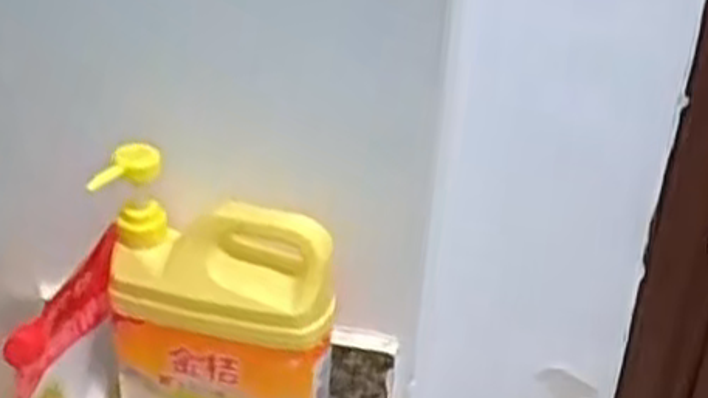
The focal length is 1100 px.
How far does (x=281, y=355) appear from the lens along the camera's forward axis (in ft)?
2.311

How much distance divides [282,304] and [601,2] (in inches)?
10.76

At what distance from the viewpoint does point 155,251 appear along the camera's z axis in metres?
0.698

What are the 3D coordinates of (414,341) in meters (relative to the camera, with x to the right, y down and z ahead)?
(0.067, 0.158, 1.210)

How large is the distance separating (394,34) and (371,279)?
1.422 ft

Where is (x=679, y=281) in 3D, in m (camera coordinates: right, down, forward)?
(0.361, 0.091, 1.200)

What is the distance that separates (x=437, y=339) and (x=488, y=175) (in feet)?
1.008

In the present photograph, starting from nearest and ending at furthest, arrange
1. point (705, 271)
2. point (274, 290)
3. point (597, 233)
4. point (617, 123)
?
point (274, 290), point (617, 123), point (597, 233), point (705, 271)

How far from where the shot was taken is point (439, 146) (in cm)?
91.6

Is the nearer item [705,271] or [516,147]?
[516,147]

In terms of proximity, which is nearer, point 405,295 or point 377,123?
point 377,123

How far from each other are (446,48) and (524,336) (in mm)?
534

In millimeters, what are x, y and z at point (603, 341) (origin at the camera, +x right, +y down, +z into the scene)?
(276, 157, 1195)

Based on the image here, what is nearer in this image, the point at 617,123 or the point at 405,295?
the point at 617,123

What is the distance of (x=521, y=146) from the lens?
90.6 cm

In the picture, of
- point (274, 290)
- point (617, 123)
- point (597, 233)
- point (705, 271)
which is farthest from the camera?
point (705, 271)

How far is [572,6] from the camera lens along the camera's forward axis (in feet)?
2.088

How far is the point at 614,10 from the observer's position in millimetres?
658

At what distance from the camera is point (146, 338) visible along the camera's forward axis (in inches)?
28.36

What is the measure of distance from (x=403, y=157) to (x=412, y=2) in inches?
10.81

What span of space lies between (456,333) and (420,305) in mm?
60

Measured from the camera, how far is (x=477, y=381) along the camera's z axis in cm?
123.3

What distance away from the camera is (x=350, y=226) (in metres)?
1.071
